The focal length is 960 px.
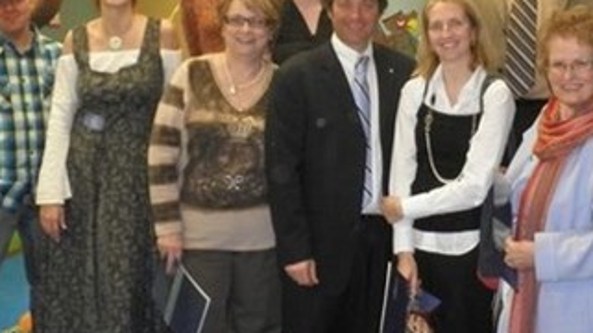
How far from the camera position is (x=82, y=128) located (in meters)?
3.11

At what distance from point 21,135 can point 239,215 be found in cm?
97

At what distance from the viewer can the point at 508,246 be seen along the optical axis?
2225mm

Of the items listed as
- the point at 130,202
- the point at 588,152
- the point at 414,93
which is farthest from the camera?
the point at 130,202

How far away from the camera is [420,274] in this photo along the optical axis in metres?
2.53

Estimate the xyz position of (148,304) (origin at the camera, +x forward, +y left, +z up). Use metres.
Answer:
(3.23, 0.49, -0.45)

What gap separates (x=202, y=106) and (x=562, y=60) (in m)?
1.05

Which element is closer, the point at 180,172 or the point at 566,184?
the point at 566,184

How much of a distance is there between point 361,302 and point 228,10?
90 cm

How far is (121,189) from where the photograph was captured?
10.2ft

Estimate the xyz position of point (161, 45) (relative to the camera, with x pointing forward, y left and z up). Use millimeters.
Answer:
(3102, 430, 387)

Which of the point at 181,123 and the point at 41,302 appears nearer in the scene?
the point at 181,123

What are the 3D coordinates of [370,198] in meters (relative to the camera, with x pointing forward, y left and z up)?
(2.64, -0.20, -0.09)

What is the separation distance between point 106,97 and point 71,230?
480 mm

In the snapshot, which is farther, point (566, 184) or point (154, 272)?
point (154, 272)

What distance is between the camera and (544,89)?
2.77m

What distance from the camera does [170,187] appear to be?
9.14 ft

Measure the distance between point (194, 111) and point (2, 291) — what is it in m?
3.11

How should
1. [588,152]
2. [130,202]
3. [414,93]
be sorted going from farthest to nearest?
[130,202] → [414,93] → [588,152]

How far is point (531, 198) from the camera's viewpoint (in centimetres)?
223

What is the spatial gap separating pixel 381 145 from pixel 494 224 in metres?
0.44

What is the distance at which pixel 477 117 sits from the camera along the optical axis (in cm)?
243

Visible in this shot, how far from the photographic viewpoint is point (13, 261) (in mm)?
6348
